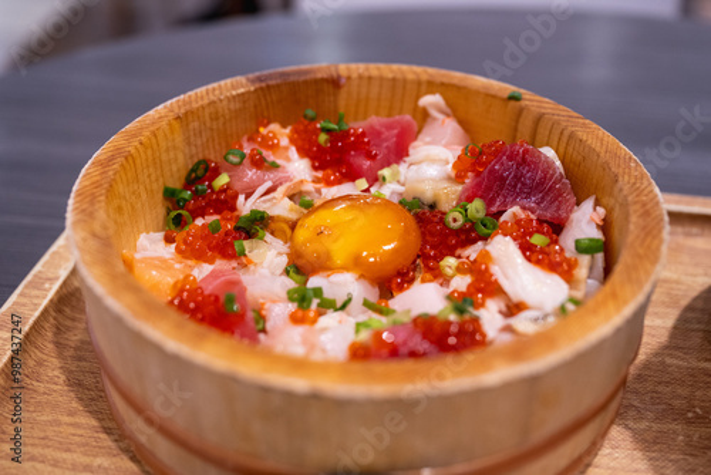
Input: Farther one, the light wood bowl rim or pixel (312,103)?
Output: pixel (312,103)
Input: From the camera, how far is the tuna slice at pixel (524,185) in m?
Output: 0.379 m
Input: Distance between the tuna slice at pixel (524,185) and the light wood bowl rim at pixel (357,371) please
[m]
Output: 0.126 m
Input: Based on this photo, what's the distance between pixel (312,103) and pixel (428,258) in m?
Output: 0.096 m
Input: From the camera's point of view, is pixel (428,258) more than 0.2 m away?
Output: yes
Input: What is the Euclidean distance between pixel (629,201) and pixel (501,276) in m?
Output: 0.048 m
Input: Find the depth of pixel (629,201). [m]
Output: 0.341 m
